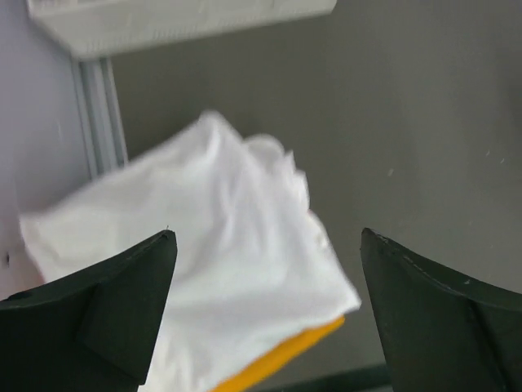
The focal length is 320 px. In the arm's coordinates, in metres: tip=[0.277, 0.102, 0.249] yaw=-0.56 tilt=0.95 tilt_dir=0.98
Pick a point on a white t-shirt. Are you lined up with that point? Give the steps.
White t-shirt: pixel (220, 269)
Where the gripper would land if lowered vertically: (263, 230)
Offset right in the image ≈ -0.038 m
Offset up in the image ≈ -0.035 m
Image right, in the arm's axes = (cos(yaw), sin(yaw)) = (cos(-0.56), sin(-0.56)) = (0.847, -0.531)
Image up, in the arm's axes = (-sin(yaw), cos(yaw)) = (0.531, 0.847)
Move = offset right × image right + offset up × image up = -0.038 × (0.847, -0.531) + (-0.035) × (0.531, 0.847) = (-0.051, -0.009) m
New position = tip + move = (0.277, 0.102) + (-0.051, -0.009) = (0.226, 0.093) m
Distance to move = √((-0.051)² + (-0.009)²) = 0.052 m
Lined up (within 0.02 m)? 0.052 ≥ 0.02, so no
